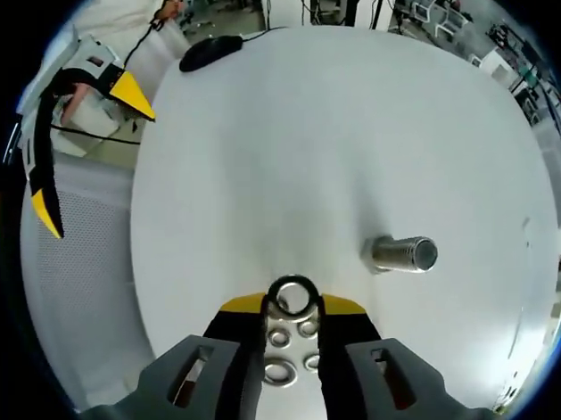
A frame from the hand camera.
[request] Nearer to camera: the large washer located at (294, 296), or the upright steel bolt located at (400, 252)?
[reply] upright steel bolt
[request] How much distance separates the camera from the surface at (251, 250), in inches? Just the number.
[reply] 5.8
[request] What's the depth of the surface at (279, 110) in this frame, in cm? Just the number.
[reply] 17.4
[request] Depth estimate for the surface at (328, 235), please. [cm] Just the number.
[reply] 14.2
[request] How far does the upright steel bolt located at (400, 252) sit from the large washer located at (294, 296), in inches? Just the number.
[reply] 3.4
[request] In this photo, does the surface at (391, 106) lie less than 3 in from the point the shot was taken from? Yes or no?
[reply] No.
